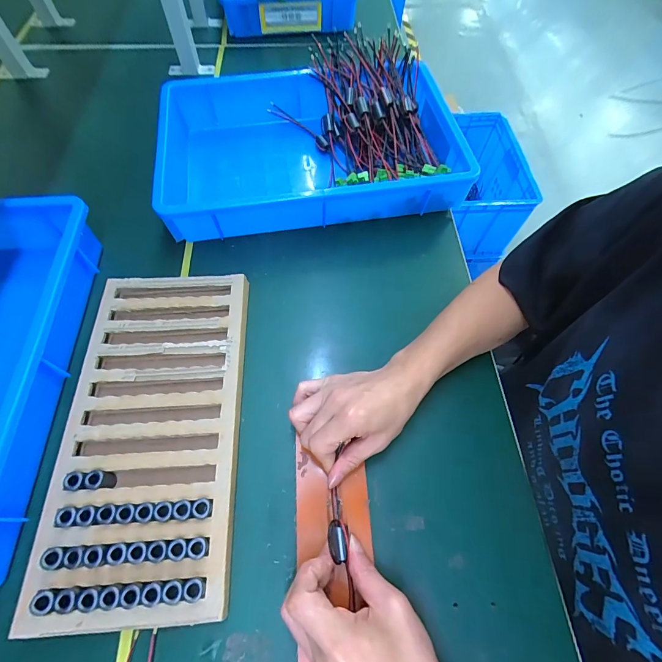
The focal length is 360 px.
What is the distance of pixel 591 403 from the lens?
272 mm

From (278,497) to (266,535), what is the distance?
1.37 inches

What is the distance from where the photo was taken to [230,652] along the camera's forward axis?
31.0 centimetres

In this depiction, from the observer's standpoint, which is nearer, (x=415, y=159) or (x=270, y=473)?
(x=270, y=473)

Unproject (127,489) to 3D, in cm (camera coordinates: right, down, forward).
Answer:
(-19.5, 15.2, 34.3)

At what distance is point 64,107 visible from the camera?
64.0 cm

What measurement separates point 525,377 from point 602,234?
0.544 ft

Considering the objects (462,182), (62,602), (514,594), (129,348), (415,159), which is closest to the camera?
(62,602)

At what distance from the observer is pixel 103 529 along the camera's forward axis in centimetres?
32.8

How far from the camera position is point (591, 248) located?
12.18 inches

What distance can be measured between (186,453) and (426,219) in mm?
444

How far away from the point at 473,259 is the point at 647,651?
3.290 ft

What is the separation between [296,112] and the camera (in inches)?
23.17

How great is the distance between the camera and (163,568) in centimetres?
32.0

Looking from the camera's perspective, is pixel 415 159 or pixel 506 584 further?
pixel 415 159

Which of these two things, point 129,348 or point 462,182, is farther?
point 462,182

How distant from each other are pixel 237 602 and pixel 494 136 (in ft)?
4.110

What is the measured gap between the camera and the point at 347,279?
493 millimetres

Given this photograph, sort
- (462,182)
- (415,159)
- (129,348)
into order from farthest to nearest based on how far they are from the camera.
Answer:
(415,159) → (462,182) → (129,348)

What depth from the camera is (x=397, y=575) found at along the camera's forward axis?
330mm

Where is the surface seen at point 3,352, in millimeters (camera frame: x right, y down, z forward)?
(-389, 26, 424)

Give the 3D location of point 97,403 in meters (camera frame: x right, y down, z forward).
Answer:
(-0.249, 0.077, 0.381)

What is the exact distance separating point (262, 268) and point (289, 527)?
12.57 inches
